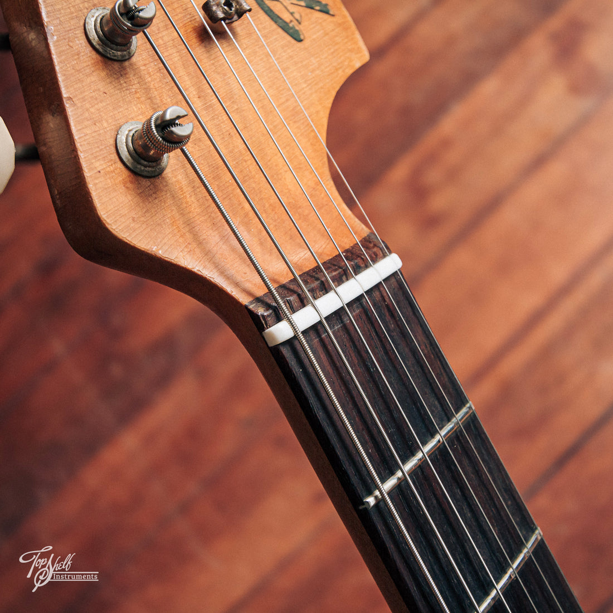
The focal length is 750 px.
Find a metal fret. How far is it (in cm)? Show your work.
Pixel: (421, 456)
Edge pixels: (366, 507), (472, 407)
Size in pixels = √((472 - 366)² + (507 - 407)²) = 146 px
True size ≈ 3.2 cm
Distance = focal length · true size / size in pixels = 750 · 3.2 / 146 = 16.4 cm
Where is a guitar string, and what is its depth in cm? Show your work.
Pixel: (374, 360)
Edge pixels: (190, 0), (503, 601)
Size in pixels = √((503 - 190)² + (601 - 0)²) = 678 px
True size ≈ 14.3 cm
Distance = focal length · true size / size in pixels = 750 · 14.3 / 678 = 15.8 cm
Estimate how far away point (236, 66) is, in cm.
16.7
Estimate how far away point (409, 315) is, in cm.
17.7
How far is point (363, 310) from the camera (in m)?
0.166
